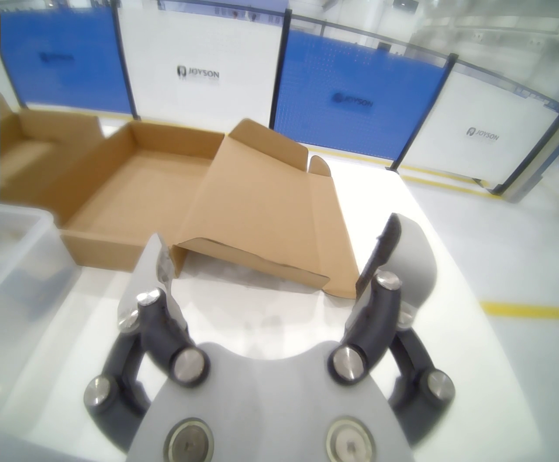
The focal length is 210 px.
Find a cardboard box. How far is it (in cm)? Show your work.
Position in the image: (239, 197)
Edges: (57, 179), (341, 213)
Size in pixels = √((341 − 57)² + (213 − 179)²) = 286 px
True size ≈ 48.5 cm
Distance from the camera = focal length × true size ÷ size in pixels = 210 × 48.5 ÷ 286 = 35.6 cm
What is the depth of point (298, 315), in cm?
27.3
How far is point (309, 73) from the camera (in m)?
1.877
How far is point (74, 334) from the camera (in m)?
0.221
